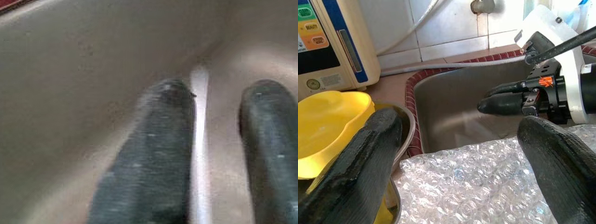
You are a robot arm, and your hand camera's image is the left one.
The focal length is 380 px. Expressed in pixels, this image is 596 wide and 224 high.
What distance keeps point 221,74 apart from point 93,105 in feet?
0.41

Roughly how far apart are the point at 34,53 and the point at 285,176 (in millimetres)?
147

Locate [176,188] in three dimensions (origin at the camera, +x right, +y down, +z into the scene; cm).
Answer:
(0.5, 1.2, 6.2)

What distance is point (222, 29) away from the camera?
0.29m

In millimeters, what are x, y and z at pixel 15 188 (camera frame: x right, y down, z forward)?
(-79, 45, 235)

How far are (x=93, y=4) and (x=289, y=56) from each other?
187mm

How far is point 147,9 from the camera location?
0.22m

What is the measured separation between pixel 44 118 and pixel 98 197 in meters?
0.16

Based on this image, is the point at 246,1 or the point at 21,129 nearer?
the point at 21,129

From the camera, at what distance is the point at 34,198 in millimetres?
250

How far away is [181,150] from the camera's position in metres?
0.07

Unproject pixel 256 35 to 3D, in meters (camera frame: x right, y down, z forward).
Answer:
(0.089, -0.063, 0.296)

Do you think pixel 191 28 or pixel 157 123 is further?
pixel 191 28

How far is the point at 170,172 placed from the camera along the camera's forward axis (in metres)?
0.06

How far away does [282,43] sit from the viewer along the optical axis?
29.6 cm

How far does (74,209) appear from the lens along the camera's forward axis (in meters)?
0.26

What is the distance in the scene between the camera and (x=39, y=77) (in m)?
0.19

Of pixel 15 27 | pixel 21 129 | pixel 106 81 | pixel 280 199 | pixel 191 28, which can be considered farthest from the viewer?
pixel 191 28

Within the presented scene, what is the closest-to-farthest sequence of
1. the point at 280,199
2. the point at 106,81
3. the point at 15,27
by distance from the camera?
the point at 280,199 → the point at 15,27 → the point at 106,81

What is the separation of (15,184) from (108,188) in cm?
18.8

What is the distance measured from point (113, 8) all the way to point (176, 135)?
5.64 inches

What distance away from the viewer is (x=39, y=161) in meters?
0.24

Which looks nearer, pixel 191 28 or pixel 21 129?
pixel 21 129
